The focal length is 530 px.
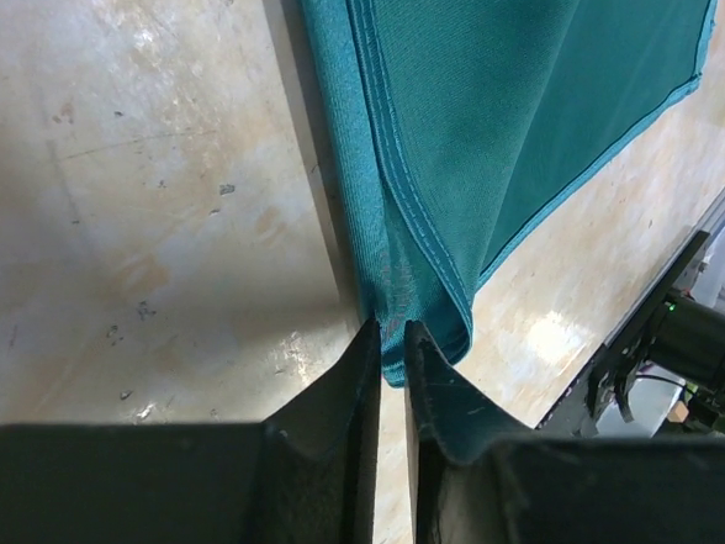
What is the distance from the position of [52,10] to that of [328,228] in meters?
0.072

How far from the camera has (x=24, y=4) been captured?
2.87 inches

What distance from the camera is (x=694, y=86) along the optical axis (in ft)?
0.864

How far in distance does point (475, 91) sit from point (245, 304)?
0.272ft

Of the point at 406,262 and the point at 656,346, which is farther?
the point at 656,346

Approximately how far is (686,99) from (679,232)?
0.540 feet

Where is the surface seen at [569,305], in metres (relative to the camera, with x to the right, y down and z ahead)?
(0.115, 0.019, 0.290)

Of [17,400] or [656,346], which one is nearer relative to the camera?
[17,400]

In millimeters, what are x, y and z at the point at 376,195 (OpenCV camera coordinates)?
(4, -19, 129)

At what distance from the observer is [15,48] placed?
0.074 meters

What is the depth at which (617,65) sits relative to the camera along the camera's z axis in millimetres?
203

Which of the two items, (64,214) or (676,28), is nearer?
(64,214)

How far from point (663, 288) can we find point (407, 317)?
0.358 m

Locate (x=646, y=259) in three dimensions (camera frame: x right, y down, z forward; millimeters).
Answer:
(207, -9, 375)

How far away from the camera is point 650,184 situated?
305 millimetres

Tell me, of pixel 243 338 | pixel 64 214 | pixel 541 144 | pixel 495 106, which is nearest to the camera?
pixel 64 214

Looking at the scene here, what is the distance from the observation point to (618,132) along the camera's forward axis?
227mm

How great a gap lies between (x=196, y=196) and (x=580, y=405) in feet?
1.228

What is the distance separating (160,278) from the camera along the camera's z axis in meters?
0.106

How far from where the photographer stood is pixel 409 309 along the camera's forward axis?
15.5 centimetres

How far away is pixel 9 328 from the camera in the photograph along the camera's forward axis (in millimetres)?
90

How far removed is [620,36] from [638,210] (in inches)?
5.67

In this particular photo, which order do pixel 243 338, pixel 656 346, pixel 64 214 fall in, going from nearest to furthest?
pixel 64 214
pixel 243 338
pixel 656 346
